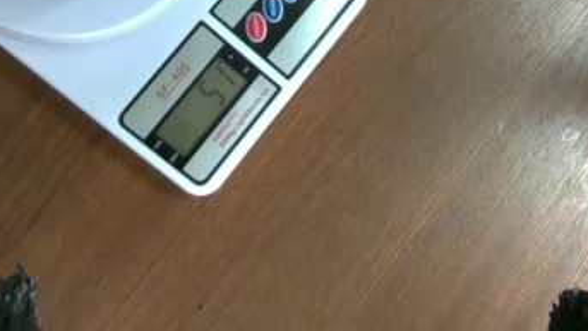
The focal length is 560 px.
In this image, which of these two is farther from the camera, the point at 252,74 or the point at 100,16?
the point at 252,74

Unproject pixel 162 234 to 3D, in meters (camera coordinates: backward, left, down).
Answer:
(-0.303, 0.070, 0.036)

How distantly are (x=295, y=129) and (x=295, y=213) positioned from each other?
4.7 centimetres

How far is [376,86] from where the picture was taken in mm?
321

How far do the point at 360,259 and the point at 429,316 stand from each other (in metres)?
0.051

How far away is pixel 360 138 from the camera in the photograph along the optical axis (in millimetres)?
319

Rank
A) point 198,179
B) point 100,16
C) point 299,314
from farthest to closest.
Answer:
point 299,314, point 198,179, point 100,16

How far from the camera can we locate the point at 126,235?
0.300 meters

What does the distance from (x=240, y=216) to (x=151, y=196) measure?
4.9 cm

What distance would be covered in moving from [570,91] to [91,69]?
0.914ft

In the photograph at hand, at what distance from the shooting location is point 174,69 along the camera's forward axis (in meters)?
0.286

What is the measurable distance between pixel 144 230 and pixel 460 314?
7.21 inches

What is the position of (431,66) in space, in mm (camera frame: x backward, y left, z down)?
(-326, -82, -59)

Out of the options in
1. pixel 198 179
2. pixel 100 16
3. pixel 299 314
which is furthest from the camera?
pixel 299 314

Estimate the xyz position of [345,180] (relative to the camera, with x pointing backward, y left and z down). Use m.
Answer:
(-0.317, -0.029, 0.008)

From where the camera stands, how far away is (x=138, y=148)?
28.3cm

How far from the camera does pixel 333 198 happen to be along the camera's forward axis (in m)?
0.316

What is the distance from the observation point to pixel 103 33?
0.886ft

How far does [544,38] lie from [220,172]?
8.45 inches

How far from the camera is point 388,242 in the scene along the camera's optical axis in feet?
1.048

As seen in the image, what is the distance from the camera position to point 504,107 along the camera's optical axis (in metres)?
0.331

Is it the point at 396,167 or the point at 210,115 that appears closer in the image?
the point at 210,115
